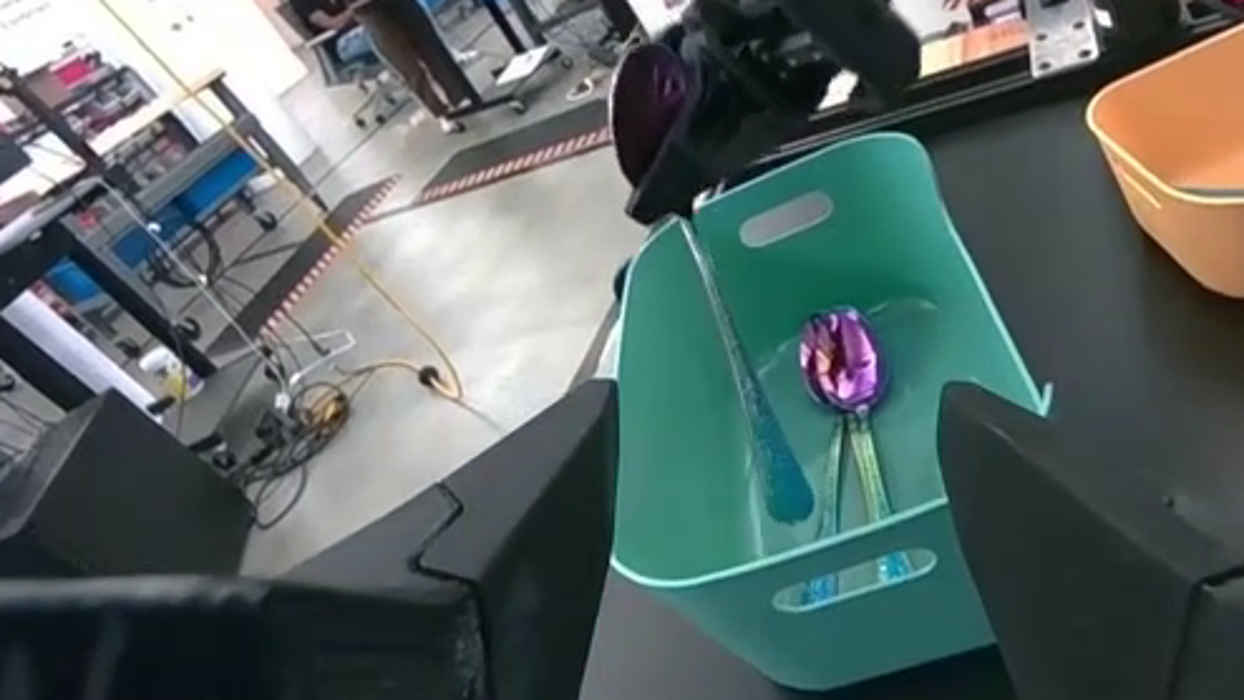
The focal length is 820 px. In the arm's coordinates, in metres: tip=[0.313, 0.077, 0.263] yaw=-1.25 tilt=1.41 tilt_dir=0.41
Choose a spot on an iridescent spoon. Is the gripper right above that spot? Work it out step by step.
Iridescent spoon: at (706, 290)
Going straight down, the gripper lands: below the picture
Error right in the picture ≈ -0.102 m
Error up in the picture ≈ 0.357 m
Picture right, in the arm's axes = (cos(yaw), sin(yaw)) = (cos(-1.25), sin(-1.25)) = (0.315, -0.949)
Picture up, in the arm's axes = (-sin(yaw), cos(yaw)) = (0.949, 0.315)
Move = error right × picture right + error up × picture up = -0.102 × (0.315, -0.949) + 0.357 × (0.949, 0.315) = (0.307, 0.209) m
Goal = tip + move = (0.313, 0.077) + (0.307, 0.209) = (0.620, 0.286) m
Length of the move = √(0.307² + 0.209²) = 0.371 m
Lined up (within 0.02 m)? 0.371 ≥ 0.02, so no
